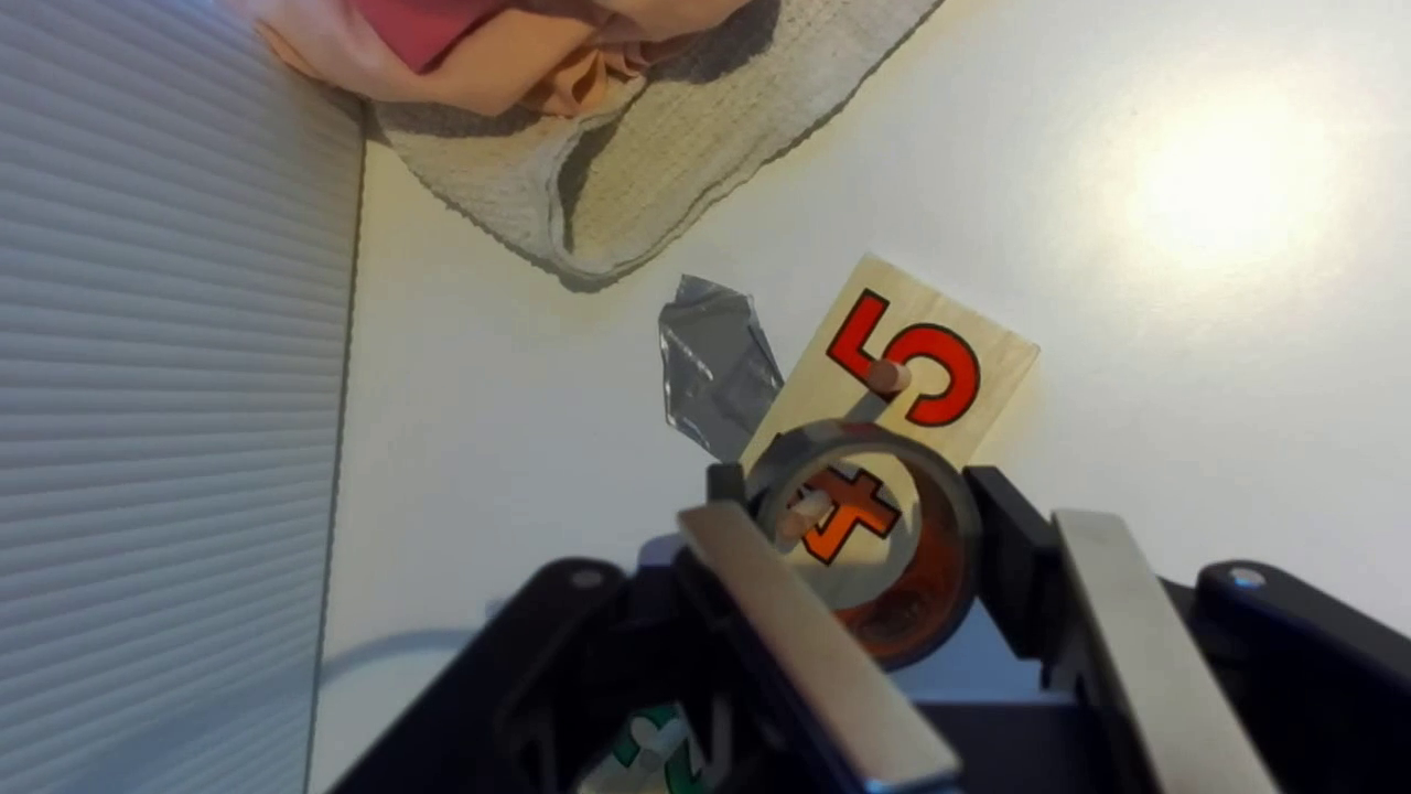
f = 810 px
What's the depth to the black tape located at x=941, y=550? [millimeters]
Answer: ~164 millimeters
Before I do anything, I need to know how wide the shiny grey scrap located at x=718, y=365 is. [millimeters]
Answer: ~43 millimeters
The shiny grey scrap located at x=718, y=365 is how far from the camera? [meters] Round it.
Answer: ~0.25 meters
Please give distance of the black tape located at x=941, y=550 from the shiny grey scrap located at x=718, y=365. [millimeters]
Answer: ~104 millimeters
